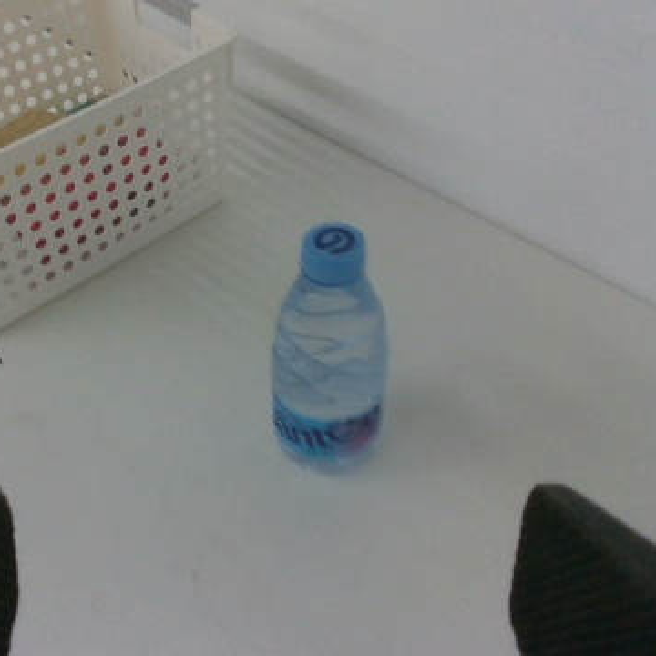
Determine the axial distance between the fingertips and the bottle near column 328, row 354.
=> Estimated 0.293 m.
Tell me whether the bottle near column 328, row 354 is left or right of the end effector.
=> Right, that's it.
